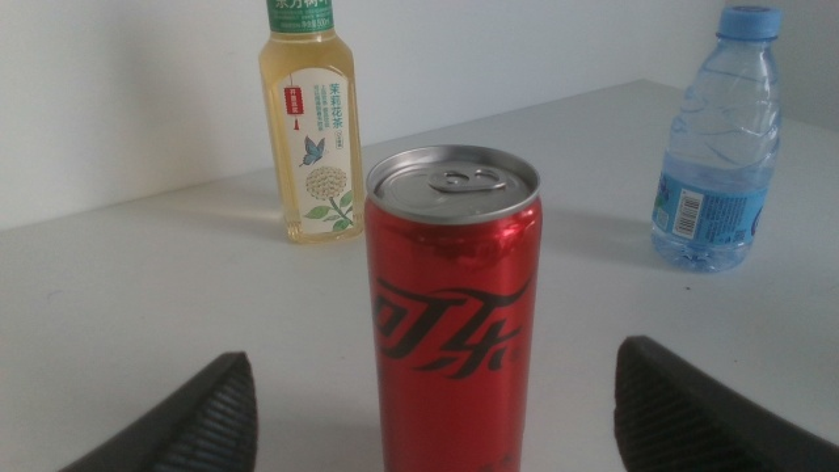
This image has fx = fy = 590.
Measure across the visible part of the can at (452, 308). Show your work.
Actual span ≈ 5.4 cm
Opposite edges: (372, 308), (534, 308)
Span in pixels = 534 - 372 = 162 px
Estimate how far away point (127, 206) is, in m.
0.510
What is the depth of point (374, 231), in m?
0.176
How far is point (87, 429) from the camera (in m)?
0.293
